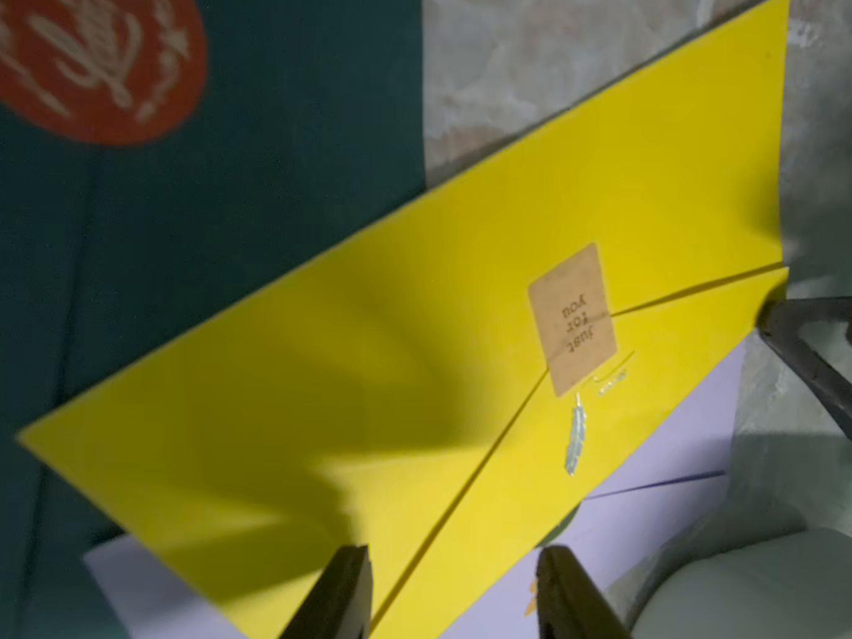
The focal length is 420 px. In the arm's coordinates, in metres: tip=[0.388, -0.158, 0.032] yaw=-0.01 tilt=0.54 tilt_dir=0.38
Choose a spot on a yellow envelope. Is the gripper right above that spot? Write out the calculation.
Yellow envelope: pixel (356, 410)
Where the gripper would land: (414, 502)
Offset right in the image ~ -0.014 m
Offset up in the image ~ 0.030 m
Image right, in the arm's axes = (cos(yaw), sin(yaw)) = (cos(-0.01), sin(-0.01)) = (1.000, -0.010)
Image up, in the arm's axes = (-sin(yaw), cos(yaw)) = (0.010, 1.000)
Move = offset right * image right + offset up * image up = -0.014 * (1.000, -0.010) + 0.030 * (0.010, 1.000) = (-0.014, 0.030) m
New position = tip + move = (0.388, -0.158) + (-0.014, 0.030) = (0.374, -0.128) m
Distance to move = sqrt((-0.014)**2 + 0.030**2) = 0.033 m
Lined up (within 0.02 m)? 0.033 >= 0.02, so no
